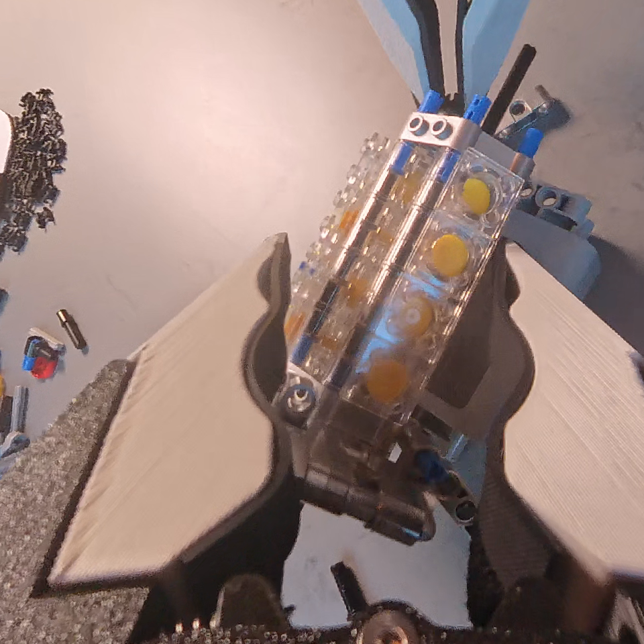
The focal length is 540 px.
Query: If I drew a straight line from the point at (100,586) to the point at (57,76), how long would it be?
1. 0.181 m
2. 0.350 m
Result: 2
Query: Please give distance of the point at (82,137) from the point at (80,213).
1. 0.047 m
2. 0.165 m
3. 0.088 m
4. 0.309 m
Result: 1
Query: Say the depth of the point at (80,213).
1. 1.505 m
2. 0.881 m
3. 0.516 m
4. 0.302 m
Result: 4
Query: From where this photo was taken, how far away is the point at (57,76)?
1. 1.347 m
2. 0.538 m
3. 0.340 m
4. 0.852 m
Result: 3
